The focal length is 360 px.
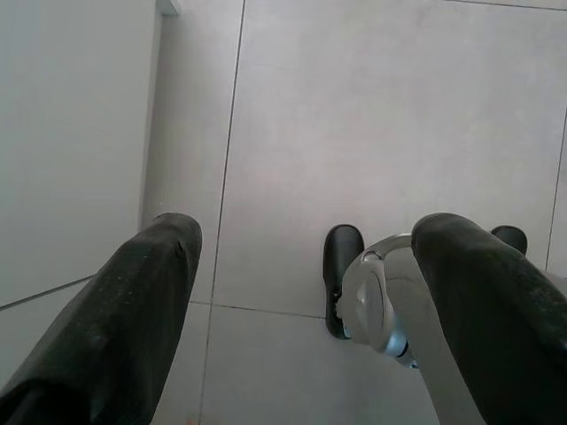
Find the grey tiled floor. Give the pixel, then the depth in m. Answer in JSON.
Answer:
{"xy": [381, 106], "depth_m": 0.624}

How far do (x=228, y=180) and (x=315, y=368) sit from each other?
0.373 meters

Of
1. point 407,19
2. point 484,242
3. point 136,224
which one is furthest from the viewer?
point 407,19

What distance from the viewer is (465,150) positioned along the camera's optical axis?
0.619 meters

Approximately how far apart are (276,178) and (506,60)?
439mm

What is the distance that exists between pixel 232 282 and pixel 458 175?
44.0cm

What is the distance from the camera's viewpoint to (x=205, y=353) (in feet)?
2.132

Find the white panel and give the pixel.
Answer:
[72, 133]

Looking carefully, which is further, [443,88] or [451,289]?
[443,88]

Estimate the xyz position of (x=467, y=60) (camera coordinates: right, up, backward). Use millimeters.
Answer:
(308, 257, -611)

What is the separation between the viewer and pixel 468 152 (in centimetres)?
61.9

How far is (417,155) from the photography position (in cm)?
62.7

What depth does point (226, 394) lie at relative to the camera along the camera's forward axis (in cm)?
65.2

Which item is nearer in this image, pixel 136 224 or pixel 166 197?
pixel 136 224

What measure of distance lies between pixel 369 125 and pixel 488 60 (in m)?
0.227

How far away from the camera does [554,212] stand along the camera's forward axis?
61.8 centimetres

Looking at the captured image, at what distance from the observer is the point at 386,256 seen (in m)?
0.296

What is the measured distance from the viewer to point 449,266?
0.083 metres

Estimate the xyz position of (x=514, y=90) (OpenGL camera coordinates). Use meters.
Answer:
(0.388, 0.206, -0.611)
